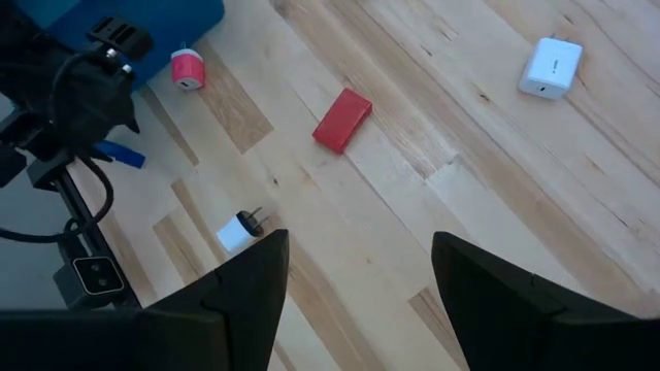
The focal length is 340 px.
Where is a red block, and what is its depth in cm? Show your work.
Pixel: (349, 111)
Edges: (326, 145), (360, 96)
Size in pixels = √((360 - 326)² + (145 - 96)²) = 60 px
Physical size ≈ 6.2 cm
Depth = focal length × physical size / size in pixels = 340 × 6.2 / 60 = 35.1 cm
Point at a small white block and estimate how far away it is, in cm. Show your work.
Pixel: (551, 68)
Edges: (529, 60), (573, 77)
Size in pixels = √((573 - 529)² + (77 - 60)²) = 47 px
Physical size ≈ 4.1 cm
Depth = focal length × physical size / size in pixels = 340 × 4.1 / 47 = 29.7 cm
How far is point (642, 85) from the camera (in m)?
0.319
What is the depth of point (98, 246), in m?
0.380
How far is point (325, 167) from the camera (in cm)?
35.6
